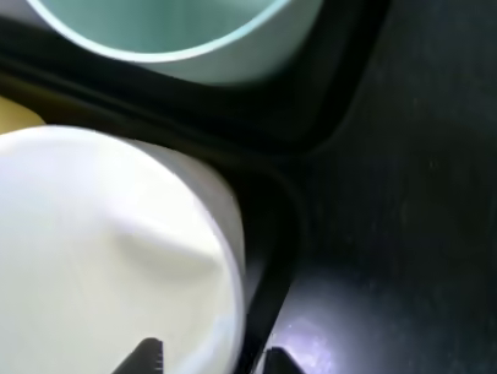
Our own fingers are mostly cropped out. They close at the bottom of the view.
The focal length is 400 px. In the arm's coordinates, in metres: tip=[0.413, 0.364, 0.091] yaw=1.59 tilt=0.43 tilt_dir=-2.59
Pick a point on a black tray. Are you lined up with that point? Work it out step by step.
Black tray: pixel (277, 117)
Going straight down, the gripper lands at: (251, 289)
Error right in the picture ≈ 0.007 m
Error up in the picture ≈ 0.069 m
Picture right, in the arm's axes = (cos(yaw), sin(yaw)) = (cos(1.59), sin(1.59)) = (-0.019, 1.000)
Picture up, in the arm's axes = (-sin(yaw), cos(yaw)) = (-1.000, -0.019)
Move = error right × picture right + error up × picture up = 0.007 × (-0.019, 1.000) + 0.069 × (-1.000, -0.019) = (-0.069, 0.006) m
Goal = tip + move = (0.413, 0.364) + (-0.069, 0.006) = (0.344, 0.370) m
Distance to move = √((-0.069)² + 0.006²) = 0.069 m
Lined up (within 0.02 m)? 0.069 ≥ 0.02, so no
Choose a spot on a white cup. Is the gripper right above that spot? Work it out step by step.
White cup: pixel (45, 307)
Going straight down, the gripper lands at: (251, 289)
Error right in the picture ≈ -0.048 m
Error up in the picture ≈ 0.010 m (as if seen from straight overhead; perspective puts the point's pixel below the landing spot)
Picture right, in the arm's axes = (cos(yaw), sin(yaw)) = (cos(1.59), sin(1.59)) = (-0.019, 1.000)
Picture up, in the arm's axes = (-sin(yaw), cos(yaw)) = (-1.000, -0.019)
Move = error right × picture right + error up × picture up = -0.048 × (-0.019, 1.000) + 0.010 × (-1.000, -0.019) = (-0.009, -0.048) m
Goal = tip + move = (0.413, 0.364) + (-0.009, -0.048) = (0.404, 0.316) m
Distance to move = √((-0.009)² + (-0.048)²) = 0.049 m
Lined up (within 0.02 m)? 0.049 ≥ 0.02, so no
